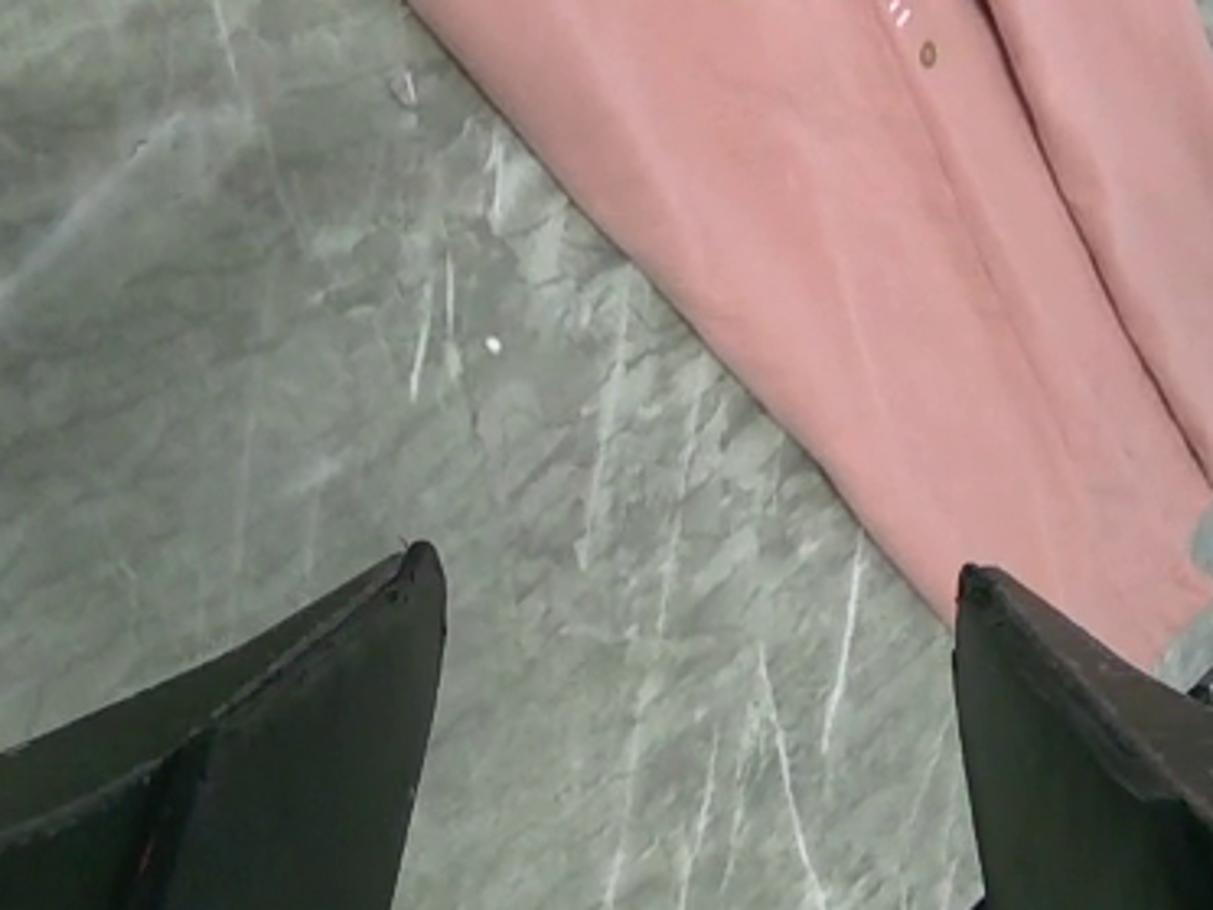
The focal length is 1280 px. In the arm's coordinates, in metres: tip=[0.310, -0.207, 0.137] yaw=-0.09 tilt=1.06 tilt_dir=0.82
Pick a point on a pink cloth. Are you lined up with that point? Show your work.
Pink cloth: at (970, 265)
Where the gripper would land if it went straight down: (211, 471)
Error right in the image: about 0.244 m
Error up in the image: about 0.042 m
Image right, in the arm's axes = (cos(yaw), sin(yaw)) = (cos(-0.09), sin(-0.09)) = (0.996, -0.090)
Image up, in the arm's axes = (-sin(yaw), cos(yaw)) = (0.090, 0.996)
Move = error right * image right + error up * image up = 0.244 * (0.996, -0.090) + 0.042 * (0.090, 0.996) = (0.247, 0.020) m
Target = tip + move = (0.310, -0.207) + (0.247, 0.020) = (0.557, -0.187) m
Distance to move = sqrt(0.247^2 + 0.020^2) = 0.248 m
Lined up (within 0.02 m)? 0.248 >= 0.02, so no
